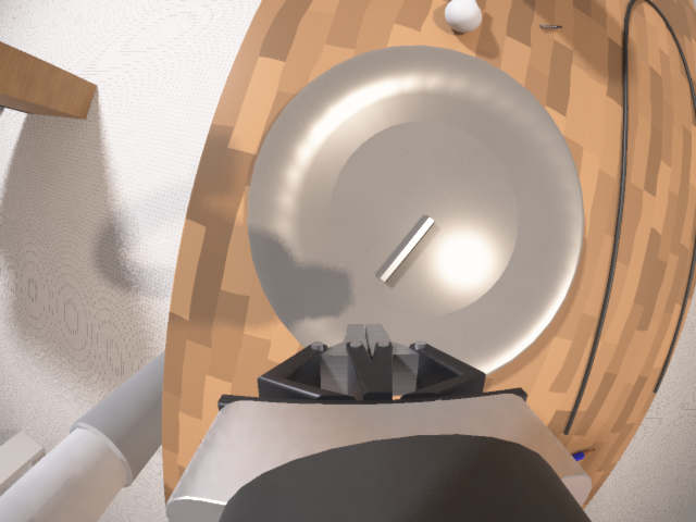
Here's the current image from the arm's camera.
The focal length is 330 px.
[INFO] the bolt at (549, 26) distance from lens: 0.190 metres
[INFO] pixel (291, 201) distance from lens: 0.202 metres
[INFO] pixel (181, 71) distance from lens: 0.946 metres
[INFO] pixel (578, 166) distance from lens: 0.210 metres
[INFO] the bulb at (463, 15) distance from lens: 0.172 metres
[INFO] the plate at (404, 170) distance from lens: 0.208 metres
